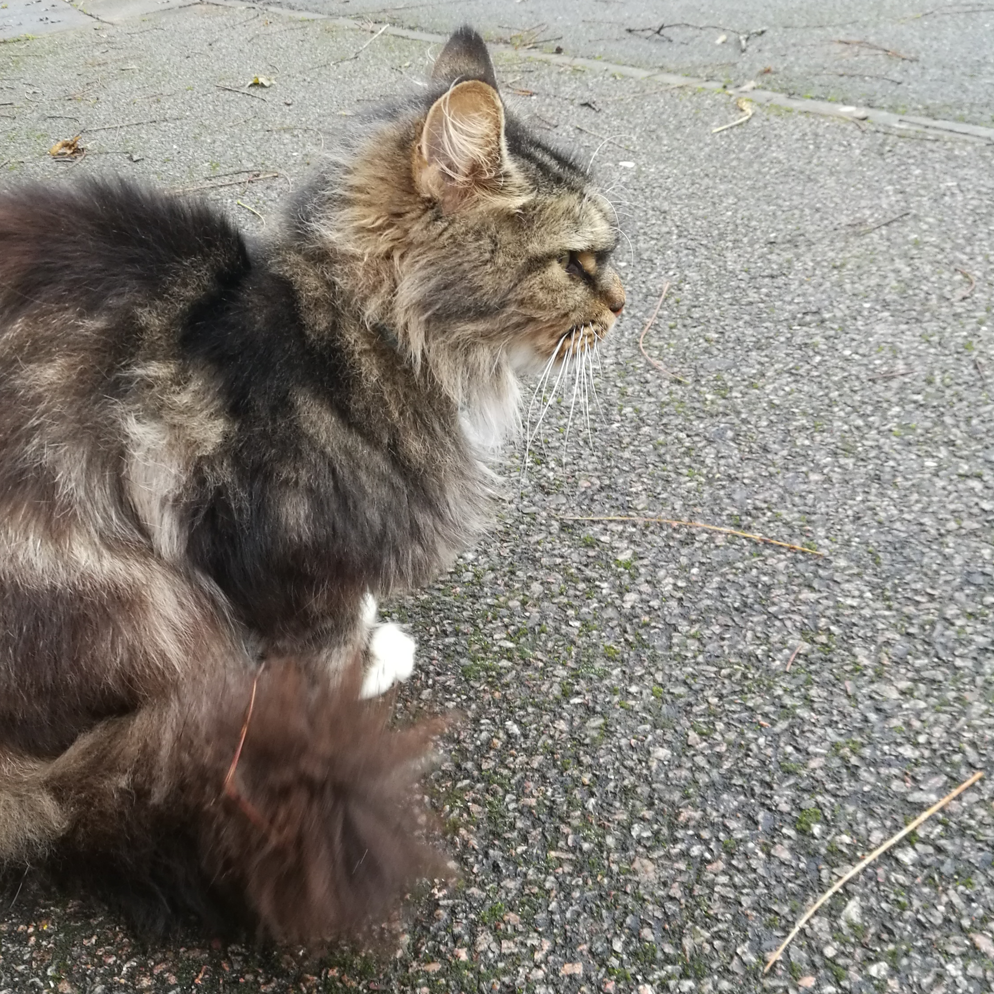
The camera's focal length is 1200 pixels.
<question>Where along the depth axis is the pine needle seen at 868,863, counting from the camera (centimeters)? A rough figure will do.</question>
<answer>roughly 33 centimeters</answer>
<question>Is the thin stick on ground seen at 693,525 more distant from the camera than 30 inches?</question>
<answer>nope</answer>
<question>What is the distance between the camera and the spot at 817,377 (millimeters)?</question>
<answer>roughly 524 millimeters</answer>
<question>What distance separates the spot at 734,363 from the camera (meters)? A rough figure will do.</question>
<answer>roughly 0.54 meters</answer>
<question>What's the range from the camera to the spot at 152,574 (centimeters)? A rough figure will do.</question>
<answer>roughly 34 centimeters</answer>
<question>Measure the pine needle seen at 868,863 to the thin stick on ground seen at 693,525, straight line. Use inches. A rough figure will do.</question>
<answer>roughly 6 inches</answer>
